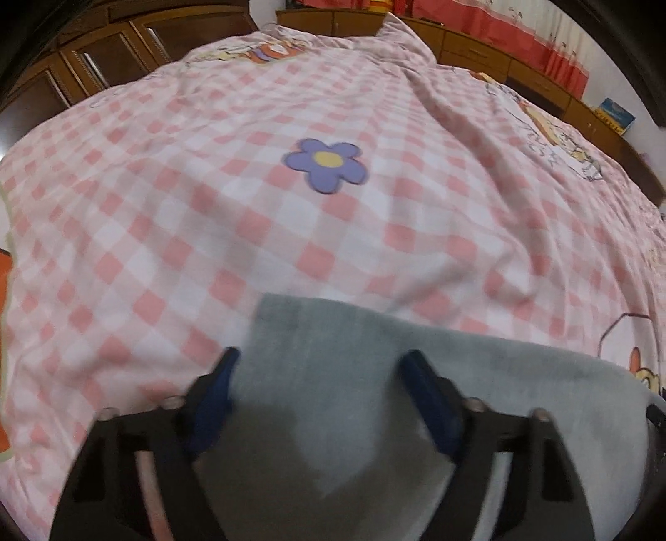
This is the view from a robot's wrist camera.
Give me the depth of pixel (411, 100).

About 10.0 inches.

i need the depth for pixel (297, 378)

About 3.7 inches.

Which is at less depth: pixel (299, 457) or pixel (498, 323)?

Pixel (299, 457).

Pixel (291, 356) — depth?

About 3.9 inches.

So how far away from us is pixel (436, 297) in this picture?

About 4.7 inches.

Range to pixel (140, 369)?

About 3.7 inches.

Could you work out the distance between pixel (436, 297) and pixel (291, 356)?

About 3.0 inches.

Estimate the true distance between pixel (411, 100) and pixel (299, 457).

About 14.7 inches.

